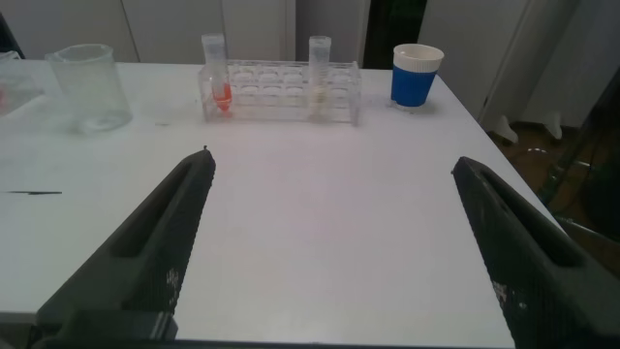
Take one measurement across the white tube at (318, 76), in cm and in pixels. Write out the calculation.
Physical size ~ 12.1 cm
Endpoints: (317, 121), (320, 36)
Size in the image = sqrt((320 - 317)**2 + (121 - 36)**2) = 85 px
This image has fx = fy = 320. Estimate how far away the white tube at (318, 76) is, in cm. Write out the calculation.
Distance = focal length * physical size / size in the image = 320 * 12.1 / 85 = 45.6 cm
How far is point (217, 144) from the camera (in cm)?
43.7
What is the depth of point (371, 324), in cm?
24.8
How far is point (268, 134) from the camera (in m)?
0.460
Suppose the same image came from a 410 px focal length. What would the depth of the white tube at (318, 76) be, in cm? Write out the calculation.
Distance = focal length * physical size / size in the image = 410 * 12.1 / 85 = 58.4 cm
